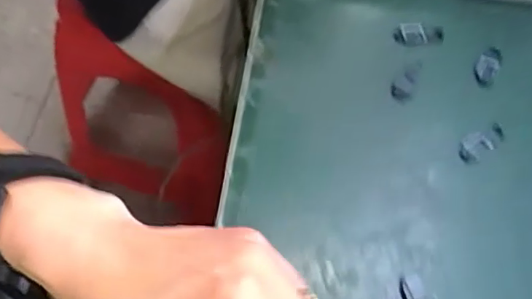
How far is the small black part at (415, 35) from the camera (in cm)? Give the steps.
Edge pixels: (392, 34), (443, 34)
True size ≈ 4.1 cm
Size in the image = 443 − 392 = 51 px
Focal length ≈ 520 px
Depth = focal length × true size / size in the image = 520 × 4.1 / 51 = 41.8 cm
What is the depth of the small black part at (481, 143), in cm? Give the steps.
Edge pixels: (459, 157), (502, 127)
True size ≈ 3.5 cm
Size in the image = √((502 − 459)² + (157 − 127)²) = 52 px
Depth = focal length × true size / size in the image = 520 × 3.5 / 52 = 35.0 cm
